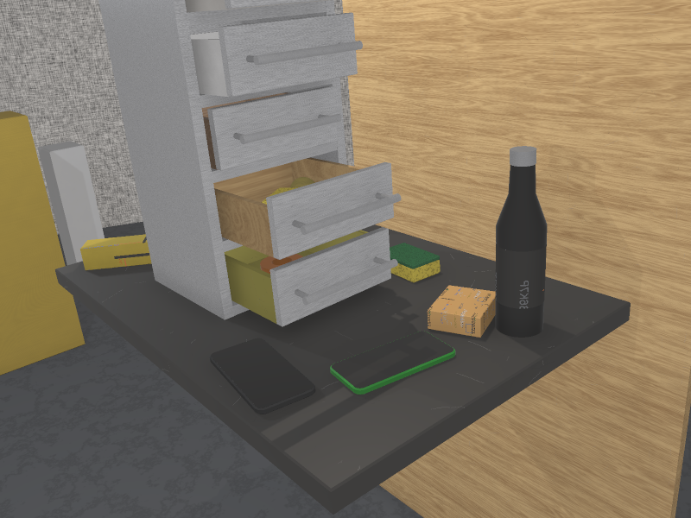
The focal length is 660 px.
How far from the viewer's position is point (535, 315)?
2.682 ft

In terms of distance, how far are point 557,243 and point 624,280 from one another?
0.444 feet

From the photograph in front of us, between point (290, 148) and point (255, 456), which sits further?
point (255, 456)

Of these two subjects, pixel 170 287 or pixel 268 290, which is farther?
pixel 170 287

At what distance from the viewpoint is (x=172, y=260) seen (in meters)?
1.013

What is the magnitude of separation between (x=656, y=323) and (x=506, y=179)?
36.3cm

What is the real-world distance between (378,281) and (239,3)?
42.3cm

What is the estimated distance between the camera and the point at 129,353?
2.784 metres

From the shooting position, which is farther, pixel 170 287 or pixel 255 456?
pixel 255 456

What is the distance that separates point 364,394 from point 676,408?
65.5 centimetres

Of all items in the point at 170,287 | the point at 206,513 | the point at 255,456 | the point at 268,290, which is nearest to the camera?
the point at 268,290

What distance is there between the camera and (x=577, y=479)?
52.12 inches

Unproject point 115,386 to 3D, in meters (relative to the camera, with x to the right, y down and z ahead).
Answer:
(-0.884, 0.489, 2.548)

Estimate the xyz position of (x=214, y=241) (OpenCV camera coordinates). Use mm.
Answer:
(-176, -24, 895)

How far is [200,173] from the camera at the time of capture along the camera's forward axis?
858 millimetres

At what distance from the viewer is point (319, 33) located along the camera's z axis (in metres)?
0.848

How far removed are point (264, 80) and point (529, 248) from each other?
378 mm

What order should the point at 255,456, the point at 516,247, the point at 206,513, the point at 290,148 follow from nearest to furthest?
the point at 516,247, the point at 290,148, the point at 206,513, the point at 255,456

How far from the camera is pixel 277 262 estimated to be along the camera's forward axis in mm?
1041

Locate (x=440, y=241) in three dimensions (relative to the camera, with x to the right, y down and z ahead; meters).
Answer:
(0.204, -0.038, 1.428)

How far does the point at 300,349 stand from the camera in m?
0.842

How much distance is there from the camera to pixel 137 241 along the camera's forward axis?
1.156 metres

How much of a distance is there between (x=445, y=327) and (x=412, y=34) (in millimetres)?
706
